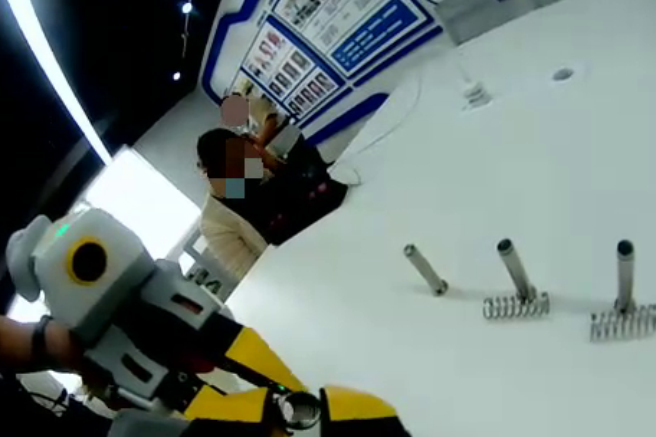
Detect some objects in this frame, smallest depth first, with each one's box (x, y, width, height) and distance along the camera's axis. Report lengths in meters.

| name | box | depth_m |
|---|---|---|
| metal pin | [498, 239, 39, 61] | 0.156 |
| metal spring | [482, 292, 68, 29] | 0.185 |
| metal pin | [403, 244, 46, 52] | 0.248 |
| white plug | [463, 82, 29, 26] | 0.394 |
| blue white poster | [233, 20, 107, 98] | 3.011 |

